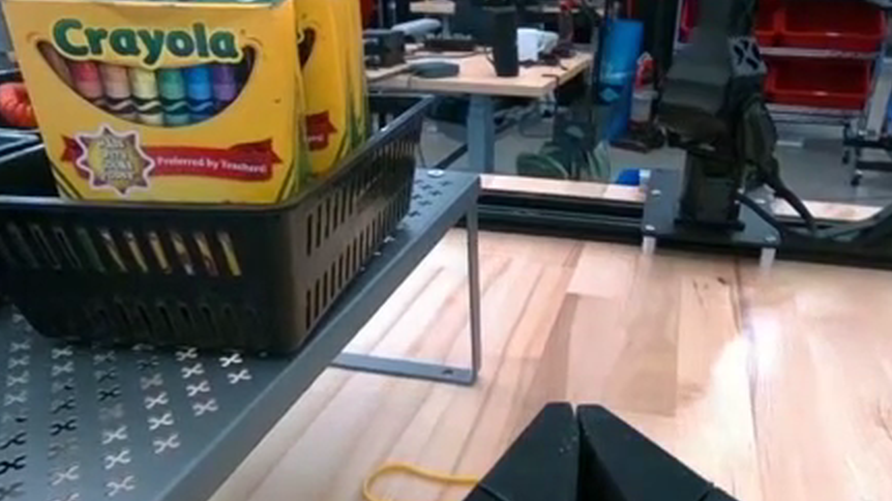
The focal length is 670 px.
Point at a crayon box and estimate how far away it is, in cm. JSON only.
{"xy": [160, 77], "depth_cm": 18.9}
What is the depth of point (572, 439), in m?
0.090
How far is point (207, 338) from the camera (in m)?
0.203
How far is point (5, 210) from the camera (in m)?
0.179
